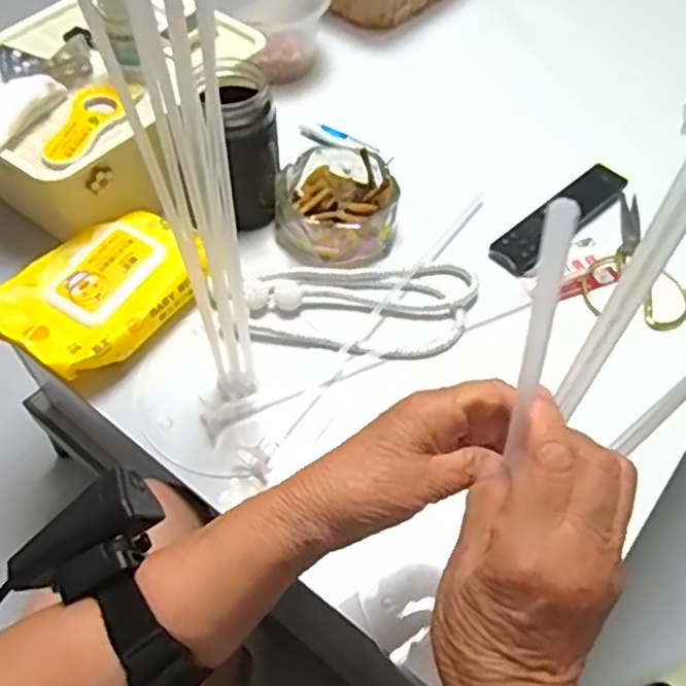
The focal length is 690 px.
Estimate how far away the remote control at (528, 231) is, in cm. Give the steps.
Edge pixels: (501, 266), (614, 172)
Actual size across the line of sight ≈ 14.2 cm
Size in the image = √((614 − 501)² + (266 − 172)²) = 147 px
Distance from the camera = focal length × actual size / size in the image = 690 × 14.2 / 147 = 66.7 cm
